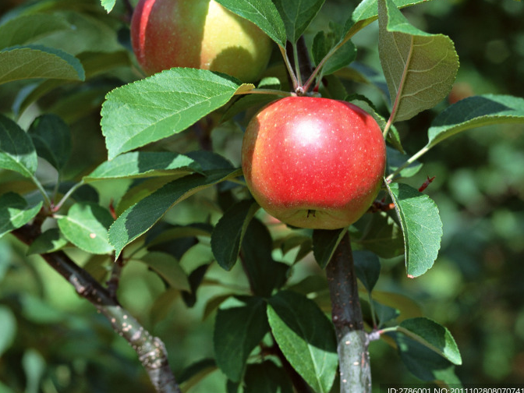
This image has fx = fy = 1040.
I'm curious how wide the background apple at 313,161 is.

69 millimeters

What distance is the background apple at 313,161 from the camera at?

495 millimeters

